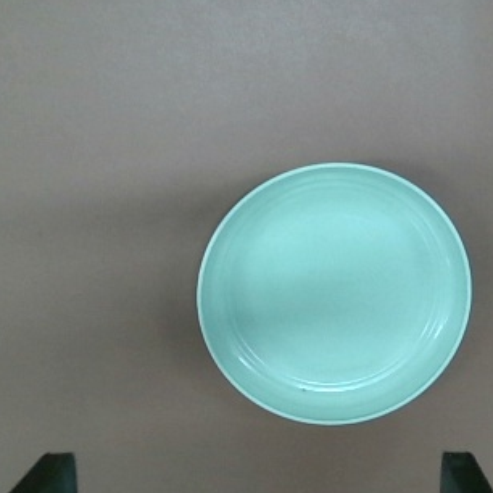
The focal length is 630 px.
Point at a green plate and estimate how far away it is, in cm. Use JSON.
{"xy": [335, 273], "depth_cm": 46.7}
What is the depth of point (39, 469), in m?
0.138
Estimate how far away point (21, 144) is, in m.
0.439
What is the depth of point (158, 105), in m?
0.439
